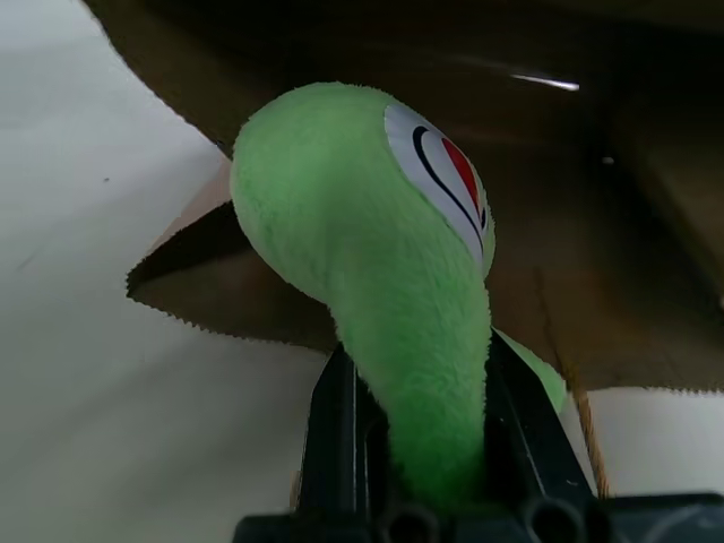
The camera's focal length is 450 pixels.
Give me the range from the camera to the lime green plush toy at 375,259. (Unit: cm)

6.1 cm.

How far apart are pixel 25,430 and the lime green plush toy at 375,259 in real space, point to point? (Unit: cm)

12.2 cm.

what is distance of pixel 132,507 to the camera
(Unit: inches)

4.5 in.

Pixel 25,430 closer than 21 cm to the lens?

Yes.

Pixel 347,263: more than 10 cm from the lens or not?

No.

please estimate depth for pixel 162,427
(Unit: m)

0.127 m.

